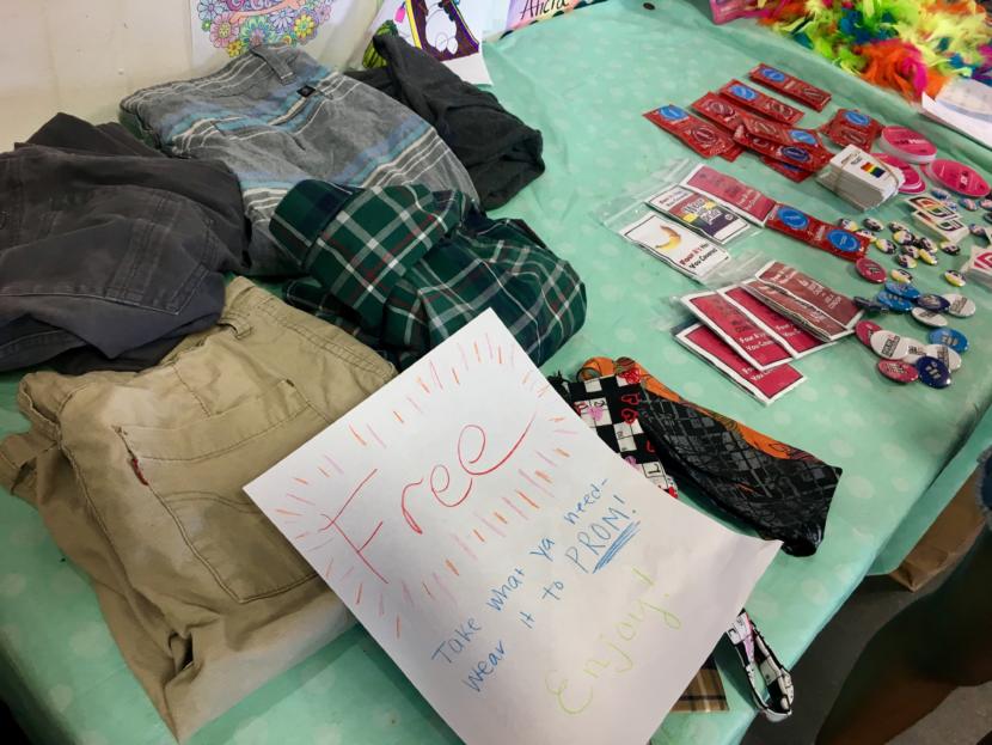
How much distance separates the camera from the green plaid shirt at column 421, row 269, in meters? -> 0.849 metres.
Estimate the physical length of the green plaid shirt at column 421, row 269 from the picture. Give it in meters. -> 0.275 metres.
